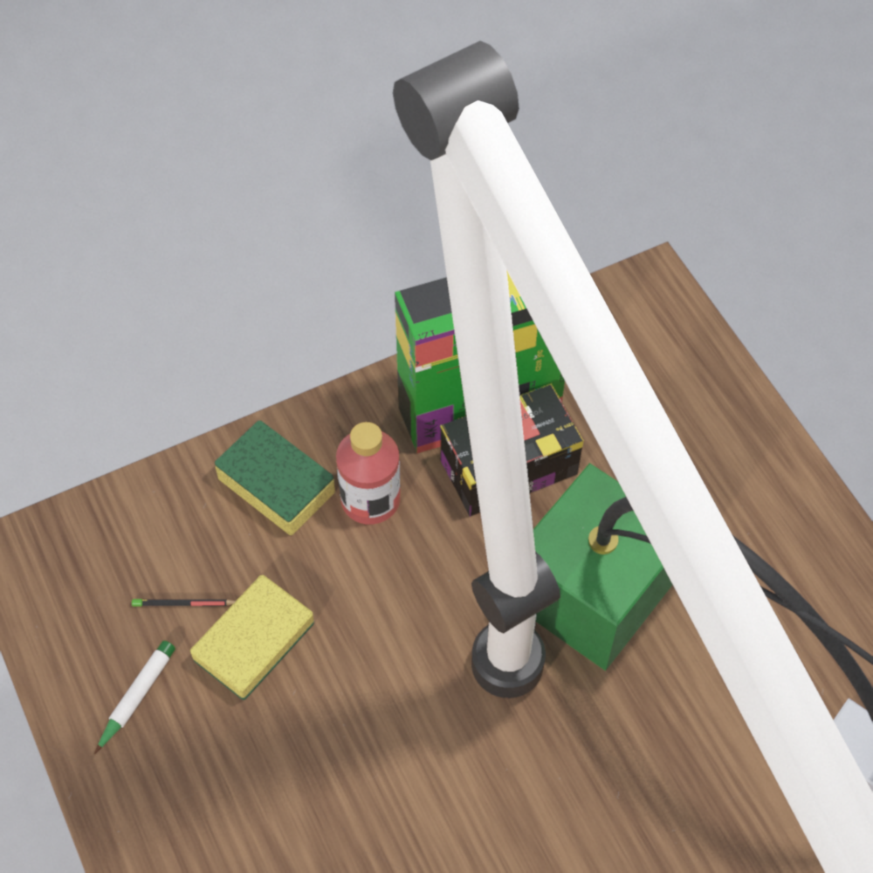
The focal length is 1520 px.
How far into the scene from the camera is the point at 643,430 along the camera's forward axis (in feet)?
2.753

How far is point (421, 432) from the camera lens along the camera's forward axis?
155.1 cm

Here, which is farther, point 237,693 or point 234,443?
point 234,443

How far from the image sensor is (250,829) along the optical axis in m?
1.383

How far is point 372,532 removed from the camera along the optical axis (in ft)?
5.047

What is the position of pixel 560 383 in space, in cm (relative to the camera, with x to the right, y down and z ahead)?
(12.7, -5.4, 156.6)

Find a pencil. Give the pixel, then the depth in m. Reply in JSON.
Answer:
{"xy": [182, 602], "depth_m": 1.491}

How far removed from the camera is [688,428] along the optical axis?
1602mm

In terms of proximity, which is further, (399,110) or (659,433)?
(399,110)

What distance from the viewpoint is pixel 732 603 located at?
80.9 cm

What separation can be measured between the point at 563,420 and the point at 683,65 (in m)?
1.593

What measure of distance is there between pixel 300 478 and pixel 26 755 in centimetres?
92.3

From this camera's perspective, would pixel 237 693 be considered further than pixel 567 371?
Yes

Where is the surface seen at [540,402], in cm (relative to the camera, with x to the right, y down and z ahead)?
(10.5, -3.4, 153.6)

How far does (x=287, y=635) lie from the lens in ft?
4.766

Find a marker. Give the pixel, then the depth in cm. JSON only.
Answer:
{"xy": [137, 691], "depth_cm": 143.5}

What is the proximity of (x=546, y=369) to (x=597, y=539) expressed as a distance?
21.4cm

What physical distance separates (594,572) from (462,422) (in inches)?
8.80

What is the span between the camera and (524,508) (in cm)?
121.0
